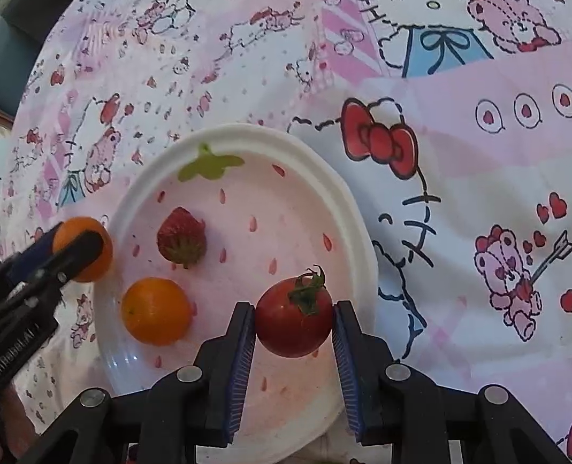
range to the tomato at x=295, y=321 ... 10.8 centimeters.
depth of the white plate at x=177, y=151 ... 20.5 centimeters.
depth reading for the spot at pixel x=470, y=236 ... 12.9 centimeters.
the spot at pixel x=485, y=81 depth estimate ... 12.8 centimeters.
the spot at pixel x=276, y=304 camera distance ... 11.1 centimeters.
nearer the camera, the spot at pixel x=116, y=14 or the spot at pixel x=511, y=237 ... The spot at pixel x=511, y=237.
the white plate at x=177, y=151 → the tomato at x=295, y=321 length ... 14.7 centimeters.
